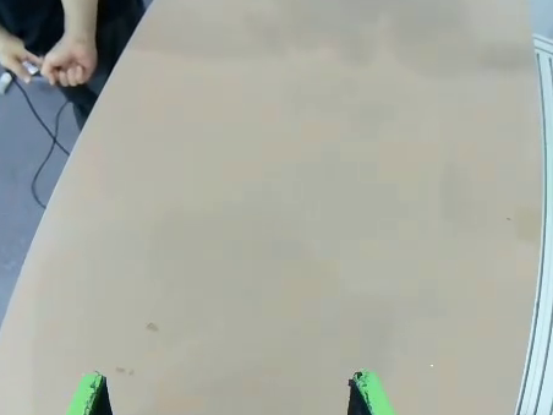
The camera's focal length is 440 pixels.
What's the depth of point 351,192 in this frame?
Roughly 0.502 m

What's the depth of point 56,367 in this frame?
Roughly 0.447 m

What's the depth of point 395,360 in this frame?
Roughly 0.429 m

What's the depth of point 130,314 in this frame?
Roughly 0.467 m

